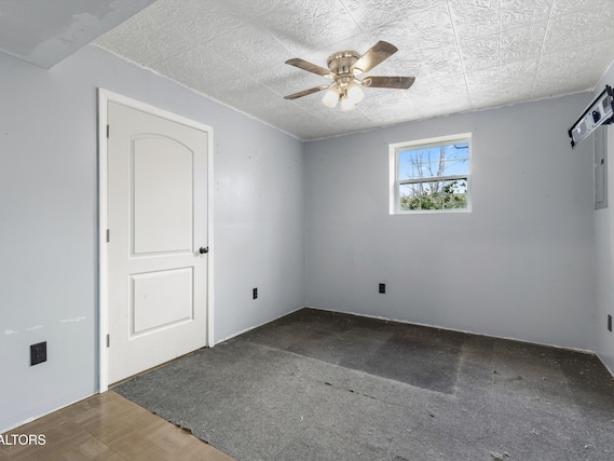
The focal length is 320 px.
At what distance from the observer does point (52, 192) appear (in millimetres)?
1933

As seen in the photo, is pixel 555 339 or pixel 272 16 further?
pixel 555 339

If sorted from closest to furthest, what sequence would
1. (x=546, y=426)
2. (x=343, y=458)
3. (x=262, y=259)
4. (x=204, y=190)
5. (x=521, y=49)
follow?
(x=343, y=458), (x=546, y=426), (x=521, y=49), (x=204, y=190), (x=262, y=259)

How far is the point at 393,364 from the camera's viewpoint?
2.73 metres

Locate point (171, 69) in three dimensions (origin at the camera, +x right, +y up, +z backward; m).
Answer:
(-1.08, 1.28, -2.49)

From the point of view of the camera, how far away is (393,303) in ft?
12.9

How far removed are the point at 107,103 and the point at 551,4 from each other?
2840 millimetres

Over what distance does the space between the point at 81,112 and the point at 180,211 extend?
997 millimetres

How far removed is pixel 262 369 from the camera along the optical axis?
2.58m

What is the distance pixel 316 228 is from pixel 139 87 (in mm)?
2728

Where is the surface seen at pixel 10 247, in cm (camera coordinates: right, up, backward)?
(-170, -10, -176)

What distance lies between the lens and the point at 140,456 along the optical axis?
1601 millimetres

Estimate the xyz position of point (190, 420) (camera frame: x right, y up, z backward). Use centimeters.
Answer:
(-71, -115, -189)

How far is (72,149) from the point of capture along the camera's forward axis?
204cm

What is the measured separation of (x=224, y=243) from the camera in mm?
3229

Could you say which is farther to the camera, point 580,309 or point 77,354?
point 580,309

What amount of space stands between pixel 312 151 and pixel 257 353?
2799 millimetres

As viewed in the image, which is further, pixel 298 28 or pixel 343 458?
pixel 298 28

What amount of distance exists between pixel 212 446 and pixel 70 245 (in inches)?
59.7

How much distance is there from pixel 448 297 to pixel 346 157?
2.09 meters

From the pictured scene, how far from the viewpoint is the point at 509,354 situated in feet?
9.65

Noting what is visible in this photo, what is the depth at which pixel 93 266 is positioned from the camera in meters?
2.14

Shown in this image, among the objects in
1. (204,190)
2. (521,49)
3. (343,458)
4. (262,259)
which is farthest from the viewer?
(262,259)
